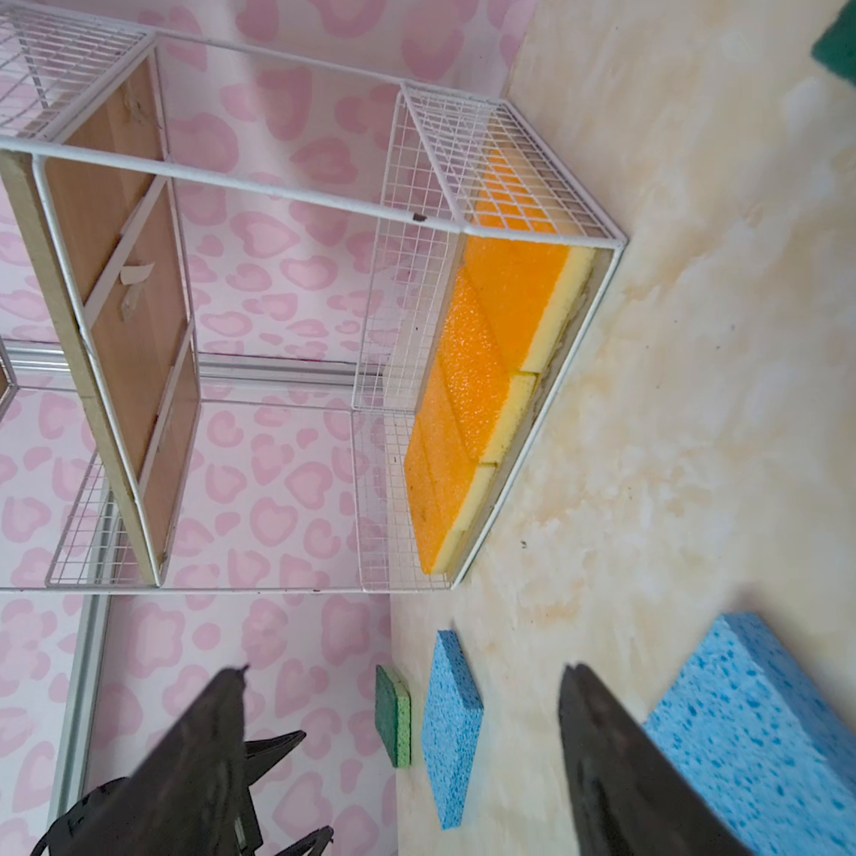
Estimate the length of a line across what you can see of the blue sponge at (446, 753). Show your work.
Actual size ≈ 13.0 cm
Endpoints: (437, 814), (462, 654)
Apparent size = sqrt((462 - 437)^2 + (814 - 654)^2) = 162 px
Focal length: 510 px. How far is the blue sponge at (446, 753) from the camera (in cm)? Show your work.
Depth = focal length * actual size / apparent size = 510 * 13.0 / 162 = 40.9 cm
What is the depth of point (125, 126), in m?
0.28
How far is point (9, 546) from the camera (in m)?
0.70
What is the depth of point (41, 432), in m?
0.75
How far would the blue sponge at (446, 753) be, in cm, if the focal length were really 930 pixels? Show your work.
Depth = focal length * actual size / apparent size = 930 * 13.0 / 162 = 74.6 cm
